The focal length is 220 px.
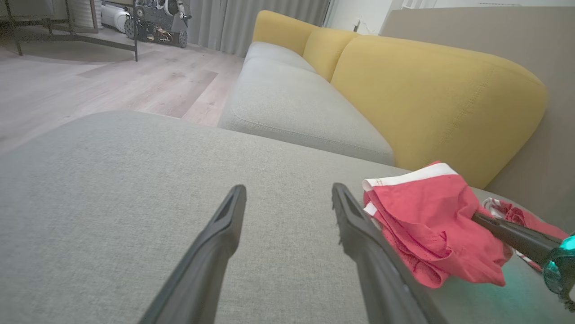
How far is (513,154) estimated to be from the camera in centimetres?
65.4

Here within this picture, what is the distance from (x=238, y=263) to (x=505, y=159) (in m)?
0.865

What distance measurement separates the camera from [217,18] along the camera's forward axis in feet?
10.043

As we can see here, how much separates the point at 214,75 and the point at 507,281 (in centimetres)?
229.8

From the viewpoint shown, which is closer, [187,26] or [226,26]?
[187,26]

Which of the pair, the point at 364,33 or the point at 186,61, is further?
the point at 186,61

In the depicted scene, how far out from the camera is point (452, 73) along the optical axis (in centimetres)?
62.1

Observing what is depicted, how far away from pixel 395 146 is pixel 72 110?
140.7 cm

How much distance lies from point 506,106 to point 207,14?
11.892ft

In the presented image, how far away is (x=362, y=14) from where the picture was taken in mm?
1971

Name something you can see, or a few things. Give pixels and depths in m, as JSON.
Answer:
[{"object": "garment", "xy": [426, 225], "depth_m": 0.238}]

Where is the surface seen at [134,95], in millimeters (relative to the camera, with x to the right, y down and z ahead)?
(-905, -456, 1274)

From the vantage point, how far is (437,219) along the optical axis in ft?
0.799

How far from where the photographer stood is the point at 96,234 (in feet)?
0.608

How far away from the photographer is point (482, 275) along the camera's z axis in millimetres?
192

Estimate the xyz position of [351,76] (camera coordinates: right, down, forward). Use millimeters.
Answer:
(362, -544, 1239)

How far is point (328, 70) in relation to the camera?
1625 mm

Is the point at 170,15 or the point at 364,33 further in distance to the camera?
the point at 170,15
